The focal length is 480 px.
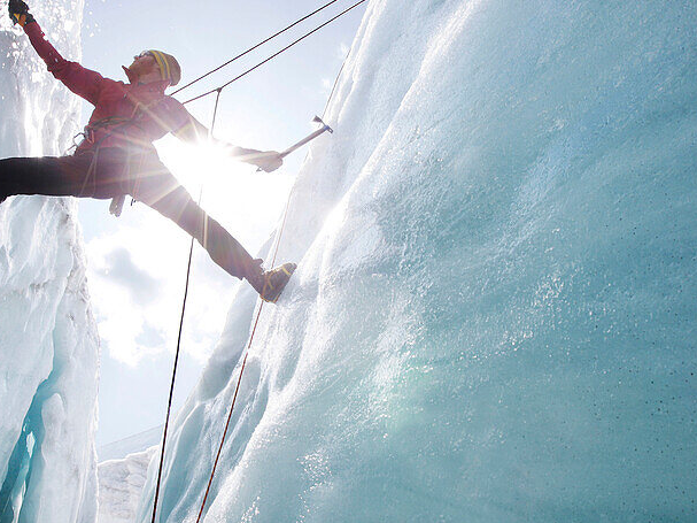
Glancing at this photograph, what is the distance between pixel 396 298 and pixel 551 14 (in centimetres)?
103

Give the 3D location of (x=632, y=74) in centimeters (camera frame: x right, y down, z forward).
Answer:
(72, -48, 129)

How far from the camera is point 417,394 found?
54.2 inches

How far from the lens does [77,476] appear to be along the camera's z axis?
21.3 feet

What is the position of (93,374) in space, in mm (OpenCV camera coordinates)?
(-4148, 1835, 7379)

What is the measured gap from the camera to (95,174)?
229 cm

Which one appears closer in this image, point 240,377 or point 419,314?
point 419,314

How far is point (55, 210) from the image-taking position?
16.8 feet

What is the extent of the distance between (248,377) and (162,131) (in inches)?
60.5

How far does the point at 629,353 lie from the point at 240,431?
6.88 feet

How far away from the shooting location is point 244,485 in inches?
72.5

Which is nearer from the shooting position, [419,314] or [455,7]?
[419,314]

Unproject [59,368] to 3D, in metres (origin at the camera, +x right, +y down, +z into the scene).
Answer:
(-4.18, 1.55, 6.53)

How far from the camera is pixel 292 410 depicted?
181cm

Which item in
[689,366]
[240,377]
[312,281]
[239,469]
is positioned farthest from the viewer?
[240,377]

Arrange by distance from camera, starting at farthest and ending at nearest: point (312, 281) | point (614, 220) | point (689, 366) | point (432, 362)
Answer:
point (312, 281), point (432, 362), point (614, 220), point (689, 366)

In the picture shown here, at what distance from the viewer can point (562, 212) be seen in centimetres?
127

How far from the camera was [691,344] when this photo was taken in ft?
3.17

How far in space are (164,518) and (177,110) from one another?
2.91 metres

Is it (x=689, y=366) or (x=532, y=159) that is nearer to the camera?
(x=689, y=366)

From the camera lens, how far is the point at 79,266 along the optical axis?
650 cm

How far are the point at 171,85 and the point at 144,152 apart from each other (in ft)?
1.88

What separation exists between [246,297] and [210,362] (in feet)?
2.25
